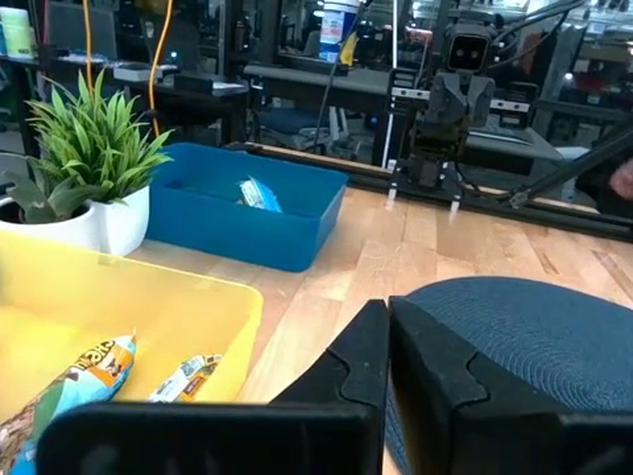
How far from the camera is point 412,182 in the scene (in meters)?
0.75

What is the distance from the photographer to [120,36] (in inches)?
115.20

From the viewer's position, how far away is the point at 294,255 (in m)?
0.45

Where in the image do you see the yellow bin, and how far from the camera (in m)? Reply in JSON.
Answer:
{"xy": [67, 388], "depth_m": 0.247}

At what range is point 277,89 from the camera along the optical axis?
107.7 cm

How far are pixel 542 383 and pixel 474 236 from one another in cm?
30.7

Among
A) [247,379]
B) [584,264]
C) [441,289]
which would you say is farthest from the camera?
[584,264]

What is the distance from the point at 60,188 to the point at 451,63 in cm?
45.9

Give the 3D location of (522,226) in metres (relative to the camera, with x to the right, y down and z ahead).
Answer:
(0.340, -0.019, 0.688)

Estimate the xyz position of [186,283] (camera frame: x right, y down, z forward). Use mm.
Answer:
(-93, 33, 309)

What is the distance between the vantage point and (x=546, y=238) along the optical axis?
0.65m

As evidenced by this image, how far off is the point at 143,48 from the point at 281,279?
319.8 cm

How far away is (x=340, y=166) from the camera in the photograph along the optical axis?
0.81 meters

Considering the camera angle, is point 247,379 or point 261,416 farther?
point 247,379

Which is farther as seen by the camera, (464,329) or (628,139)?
(628,139)

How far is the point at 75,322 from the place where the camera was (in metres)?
0.34

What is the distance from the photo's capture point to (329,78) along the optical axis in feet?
3.46

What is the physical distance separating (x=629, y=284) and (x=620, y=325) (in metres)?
0.14
